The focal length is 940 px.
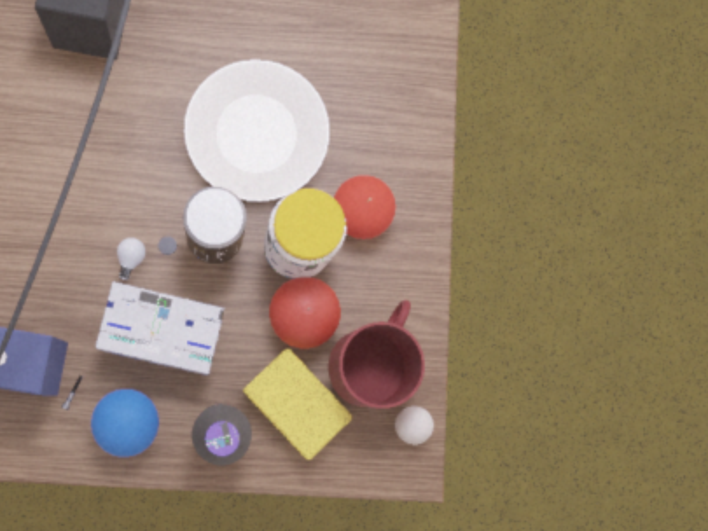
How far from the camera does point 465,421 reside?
6.671 feet

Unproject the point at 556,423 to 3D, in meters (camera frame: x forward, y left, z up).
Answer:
(2.062, -0.437, -0.343)

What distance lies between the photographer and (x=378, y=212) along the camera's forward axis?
3.461 ft

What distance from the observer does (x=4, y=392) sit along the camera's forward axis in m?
1.029

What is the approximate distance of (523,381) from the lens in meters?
2.064

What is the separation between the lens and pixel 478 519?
200.7 centimetres

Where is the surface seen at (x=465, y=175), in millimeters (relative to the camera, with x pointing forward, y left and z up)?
(2112, -246, 199)

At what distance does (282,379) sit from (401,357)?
0.486 feet

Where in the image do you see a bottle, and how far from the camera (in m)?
(221, 434), 0.833 m

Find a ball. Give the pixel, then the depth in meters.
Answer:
(124, 423), 0.973 meters

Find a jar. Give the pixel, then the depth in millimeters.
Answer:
(305,233), 957 millimeters

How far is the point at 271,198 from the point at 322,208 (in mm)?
137

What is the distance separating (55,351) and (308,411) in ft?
0.926

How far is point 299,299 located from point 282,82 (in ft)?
0.889

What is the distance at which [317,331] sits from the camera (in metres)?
1.023

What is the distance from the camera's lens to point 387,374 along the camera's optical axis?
3.581 ft

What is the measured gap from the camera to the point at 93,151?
108.2cm

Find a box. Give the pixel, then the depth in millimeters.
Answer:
(159, 329), 995 millimeters
